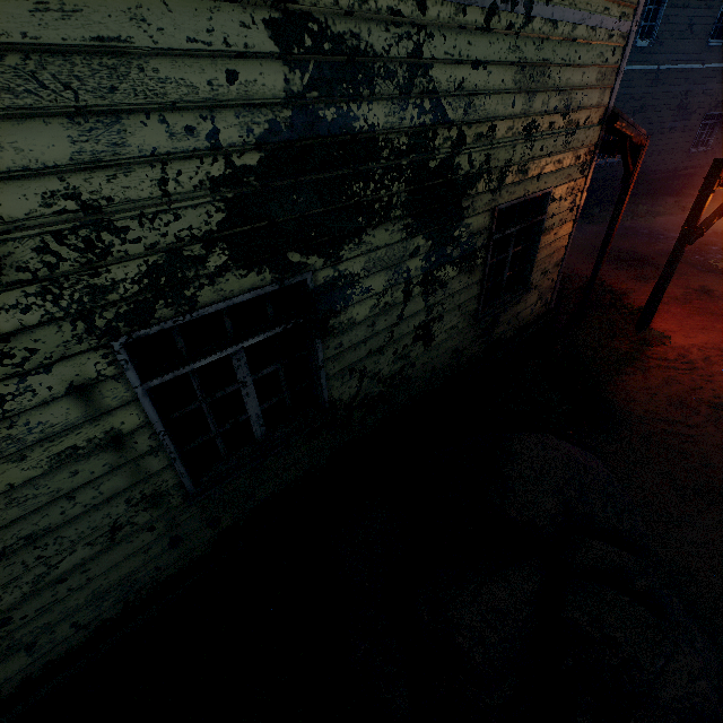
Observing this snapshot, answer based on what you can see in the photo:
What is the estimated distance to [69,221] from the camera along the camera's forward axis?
1.75 m

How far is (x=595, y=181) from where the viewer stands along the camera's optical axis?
16016 mm

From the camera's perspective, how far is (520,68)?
349 cm

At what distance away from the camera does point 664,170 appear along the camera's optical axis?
56.5ft

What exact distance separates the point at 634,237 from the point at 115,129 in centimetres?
1618

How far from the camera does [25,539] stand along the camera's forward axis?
222 centimetres

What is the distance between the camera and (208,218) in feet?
7.06

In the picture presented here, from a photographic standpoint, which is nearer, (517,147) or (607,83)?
(517,147)

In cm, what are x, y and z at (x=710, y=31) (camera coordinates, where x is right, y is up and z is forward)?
(1363, 1293, 1414)

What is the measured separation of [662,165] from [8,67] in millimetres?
23456

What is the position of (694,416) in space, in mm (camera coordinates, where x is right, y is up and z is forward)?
(5475, -902, 5949)

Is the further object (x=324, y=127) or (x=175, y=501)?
(x=175, y=501)

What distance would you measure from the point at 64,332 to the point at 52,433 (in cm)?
62

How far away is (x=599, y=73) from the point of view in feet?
14.9

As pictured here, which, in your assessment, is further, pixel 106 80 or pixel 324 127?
pixel 324 127

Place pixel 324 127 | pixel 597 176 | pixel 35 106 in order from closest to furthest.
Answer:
pixel 35 106
pixel 324 127
pixel 597 176

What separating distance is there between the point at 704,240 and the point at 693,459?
38.3ft

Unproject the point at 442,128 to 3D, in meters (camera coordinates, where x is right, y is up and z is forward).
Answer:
(0.70, 2.03, 3.14)

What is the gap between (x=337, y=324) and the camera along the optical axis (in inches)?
128

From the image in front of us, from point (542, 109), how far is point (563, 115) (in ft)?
1.97

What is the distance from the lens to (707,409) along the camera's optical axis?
607 cm

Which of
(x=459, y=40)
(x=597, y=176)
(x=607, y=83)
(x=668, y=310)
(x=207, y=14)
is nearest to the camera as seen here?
(x=207, y=14)

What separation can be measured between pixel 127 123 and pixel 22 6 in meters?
0.45
